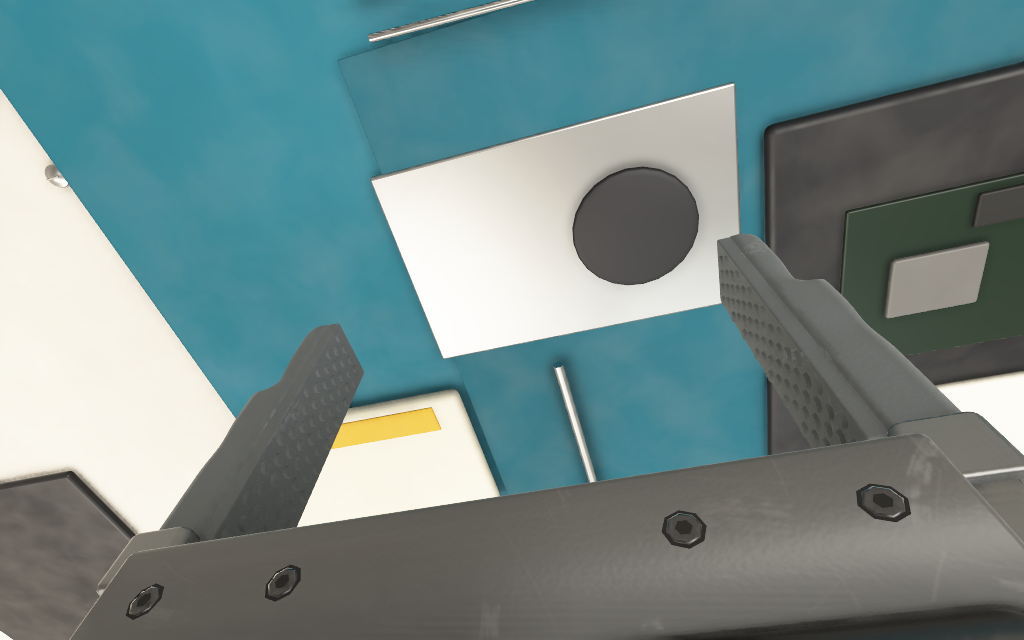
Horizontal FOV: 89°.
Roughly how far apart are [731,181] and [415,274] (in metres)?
0.191

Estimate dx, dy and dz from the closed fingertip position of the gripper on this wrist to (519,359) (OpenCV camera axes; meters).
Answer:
(0.001, 0.030, 0.203)

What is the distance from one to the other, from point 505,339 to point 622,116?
0.154m

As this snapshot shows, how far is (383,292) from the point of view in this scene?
33.6 cm

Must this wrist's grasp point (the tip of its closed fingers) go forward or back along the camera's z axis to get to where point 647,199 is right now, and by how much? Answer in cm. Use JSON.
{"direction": "forward", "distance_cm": 13.3}

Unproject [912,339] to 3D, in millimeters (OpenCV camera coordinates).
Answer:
(251, 12, 327)

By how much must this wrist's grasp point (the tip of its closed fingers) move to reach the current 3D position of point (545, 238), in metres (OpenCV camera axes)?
(0.016, -0.046, 0.154)

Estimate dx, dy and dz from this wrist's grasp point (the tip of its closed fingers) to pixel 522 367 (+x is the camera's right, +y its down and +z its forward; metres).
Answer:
(0.003, 0.035, 0.207)

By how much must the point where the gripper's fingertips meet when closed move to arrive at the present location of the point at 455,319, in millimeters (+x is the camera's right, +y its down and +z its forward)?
(-41, 2, 186)

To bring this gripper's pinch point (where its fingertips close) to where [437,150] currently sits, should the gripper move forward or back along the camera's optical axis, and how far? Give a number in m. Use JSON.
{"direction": "forward", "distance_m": 0.131}

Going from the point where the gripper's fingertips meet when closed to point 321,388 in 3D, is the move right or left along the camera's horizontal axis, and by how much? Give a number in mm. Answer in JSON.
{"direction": "left", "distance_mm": 55}

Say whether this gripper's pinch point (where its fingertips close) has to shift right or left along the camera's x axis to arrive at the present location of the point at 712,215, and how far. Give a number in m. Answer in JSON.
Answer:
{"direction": "right", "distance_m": 0.111}

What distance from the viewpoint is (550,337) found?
346 mm

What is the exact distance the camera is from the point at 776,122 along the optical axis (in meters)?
0.272

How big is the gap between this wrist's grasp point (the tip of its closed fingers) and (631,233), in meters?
0.165

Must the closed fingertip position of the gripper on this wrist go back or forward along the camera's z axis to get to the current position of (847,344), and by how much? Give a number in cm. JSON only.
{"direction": "back", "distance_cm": 6.1}

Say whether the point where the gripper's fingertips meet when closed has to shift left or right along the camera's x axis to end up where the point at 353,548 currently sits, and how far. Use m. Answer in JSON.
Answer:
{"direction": "left", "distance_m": 0.025}

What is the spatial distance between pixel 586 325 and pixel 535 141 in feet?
0.399

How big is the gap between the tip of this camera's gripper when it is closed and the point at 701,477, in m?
0.095

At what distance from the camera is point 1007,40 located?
0.249 m
